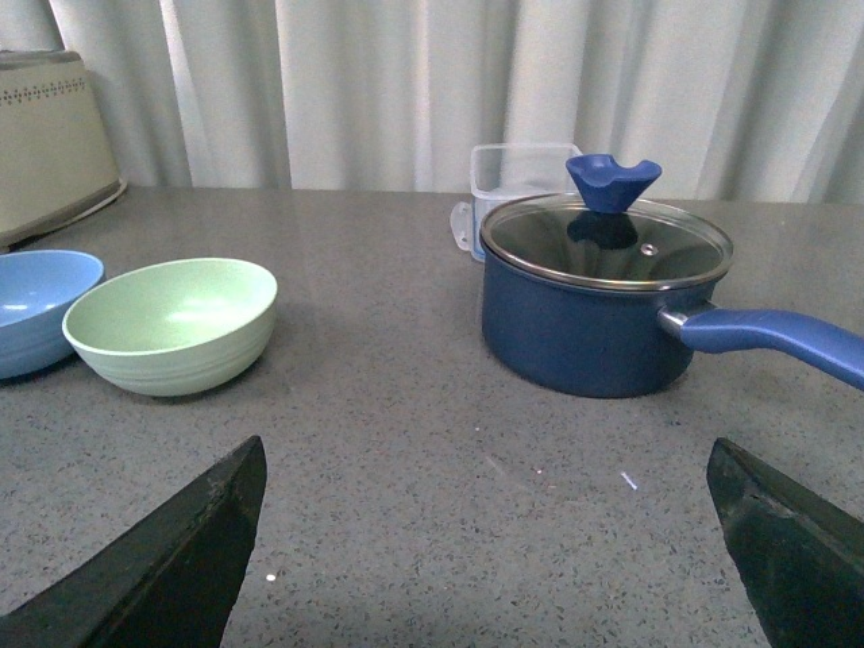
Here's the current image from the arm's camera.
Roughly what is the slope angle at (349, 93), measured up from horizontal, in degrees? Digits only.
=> 87
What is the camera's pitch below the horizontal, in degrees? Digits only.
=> 30
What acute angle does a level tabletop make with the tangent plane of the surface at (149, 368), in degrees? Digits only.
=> 74
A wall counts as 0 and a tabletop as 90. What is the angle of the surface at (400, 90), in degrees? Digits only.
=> 2
